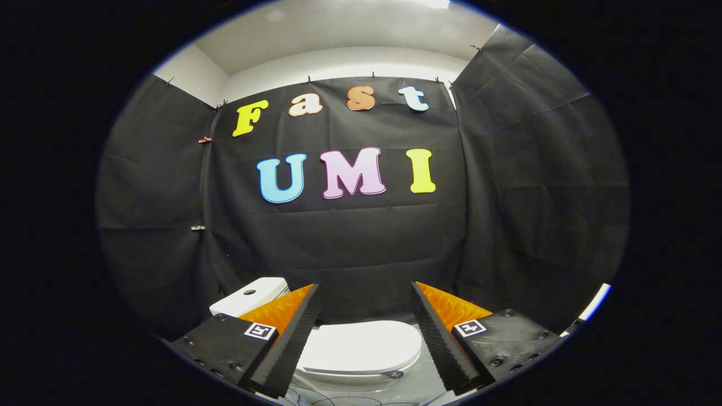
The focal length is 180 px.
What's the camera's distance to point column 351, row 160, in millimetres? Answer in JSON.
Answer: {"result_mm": 1136}
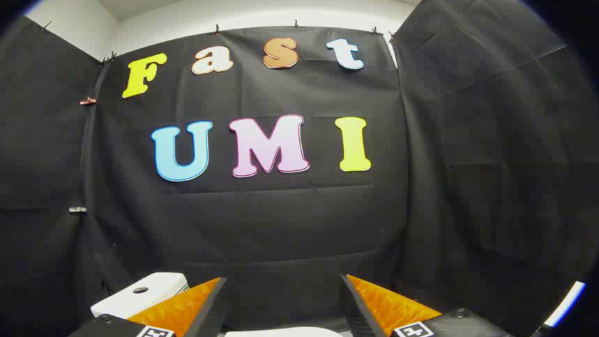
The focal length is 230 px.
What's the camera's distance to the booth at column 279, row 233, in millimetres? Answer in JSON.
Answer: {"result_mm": 1008}
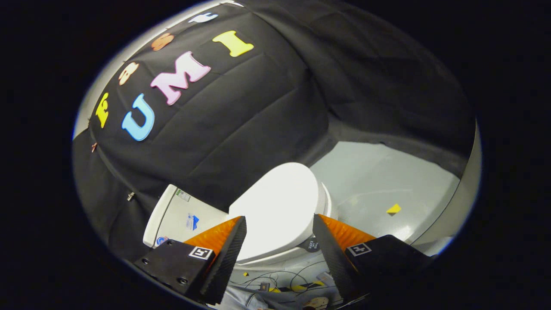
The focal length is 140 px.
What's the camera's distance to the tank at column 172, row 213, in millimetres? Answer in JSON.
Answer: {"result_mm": 384}
